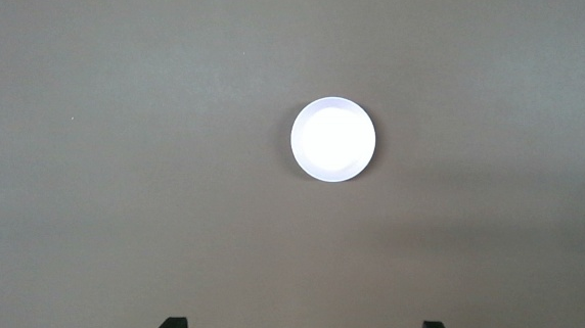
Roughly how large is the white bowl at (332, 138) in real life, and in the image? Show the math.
Real size: about 12.4 cm
Edges: (333, 97), (333, 182)
Size in the image = 182 - 97 = 85 px
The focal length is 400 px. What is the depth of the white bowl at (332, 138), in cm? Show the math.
Depth = focal length * real size / size in the image = 400 * 12.4 / 85 = 58.4 cm
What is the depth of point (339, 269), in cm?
64.4
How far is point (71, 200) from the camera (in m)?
0.634
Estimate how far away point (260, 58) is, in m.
0.587
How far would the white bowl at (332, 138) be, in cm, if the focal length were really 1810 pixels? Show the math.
Depth = focal length * real size / size in the image = 1810 * 12.4 / 85 = 264.0 cm
